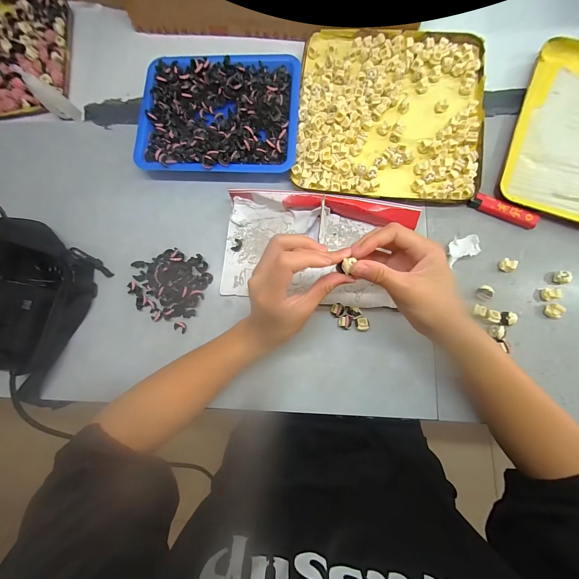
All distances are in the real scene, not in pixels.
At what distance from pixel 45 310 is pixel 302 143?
37.8 centimetres

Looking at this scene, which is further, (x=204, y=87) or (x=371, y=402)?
(x=204, y=87)

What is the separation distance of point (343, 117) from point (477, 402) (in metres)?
0.373

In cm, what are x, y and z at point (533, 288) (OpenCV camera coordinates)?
(28.9, -0.1, 31.0)

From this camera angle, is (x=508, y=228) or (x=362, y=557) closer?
(x=362, y=557)

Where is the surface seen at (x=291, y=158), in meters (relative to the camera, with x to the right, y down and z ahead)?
(0.002, -0.171, 0.339)

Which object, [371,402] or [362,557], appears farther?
[371,402]

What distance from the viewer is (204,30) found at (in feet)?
1.305

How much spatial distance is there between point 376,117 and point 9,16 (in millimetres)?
598

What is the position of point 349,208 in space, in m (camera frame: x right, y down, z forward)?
(0.074, -0.099, 0.319)

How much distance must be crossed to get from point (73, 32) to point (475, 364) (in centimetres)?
72.7

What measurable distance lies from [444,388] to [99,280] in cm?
45.4

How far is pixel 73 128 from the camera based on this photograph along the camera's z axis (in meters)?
0.396

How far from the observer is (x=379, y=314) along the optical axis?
0.319 metres

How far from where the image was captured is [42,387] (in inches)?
12.92

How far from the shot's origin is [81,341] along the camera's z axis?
34.0 centimetres

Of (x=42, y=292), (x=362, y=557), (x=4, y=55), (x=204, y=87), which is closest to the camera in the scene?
(x=362, y=557)

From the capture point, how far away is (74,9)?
16.57 inches

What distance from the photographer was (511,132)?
33.6 centimetres

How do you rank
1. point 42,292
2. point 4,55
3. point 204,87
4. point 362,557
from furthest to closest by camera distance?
point 4,55
point 204,87
point 42,292
point 362,557

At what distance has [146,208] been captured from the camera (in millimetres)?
366

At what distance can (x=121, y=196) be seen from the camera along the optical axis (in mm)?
368

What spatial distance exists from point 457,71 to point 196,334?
1.617ft
